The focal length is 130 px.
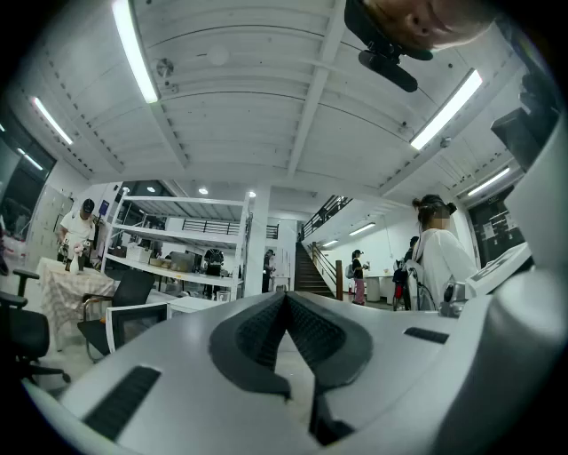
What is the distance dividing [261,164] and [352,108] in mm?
1589

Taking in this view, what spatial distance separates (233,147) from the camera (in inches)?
70.35

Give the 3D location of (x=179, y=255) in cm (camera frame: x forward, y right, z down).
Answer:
(137.9, -127.0, 34.7)

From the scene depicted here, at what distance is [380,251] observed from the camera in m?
3.592

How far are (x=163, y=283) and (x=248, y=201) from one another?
10.259ft

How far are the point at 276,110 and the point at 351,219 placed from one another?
12.489 feet

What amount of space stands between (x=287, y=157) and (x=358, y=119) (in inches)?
45.74

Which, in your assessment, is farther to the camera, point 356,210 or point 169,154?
point 356,210

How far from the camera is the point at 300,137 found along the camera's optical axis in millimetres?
1480

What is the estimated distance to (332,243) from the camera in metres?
5.430

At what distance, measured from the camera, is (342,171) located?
219.3cm

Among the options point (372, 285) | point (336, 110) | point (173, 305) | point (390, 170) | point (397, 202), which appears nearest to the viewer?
point (173, 305)

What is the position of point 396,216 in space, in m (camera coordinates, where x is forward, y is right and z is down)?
(3.185, 3.207, -0.305)

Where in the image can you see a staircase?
[311,275]

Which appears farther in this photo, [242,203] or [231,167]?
[231,167]

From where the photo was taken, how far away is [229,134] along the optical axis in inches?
62.19

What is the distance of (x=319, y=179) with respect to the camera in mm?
2299

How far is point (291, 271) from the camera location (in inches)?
142.16
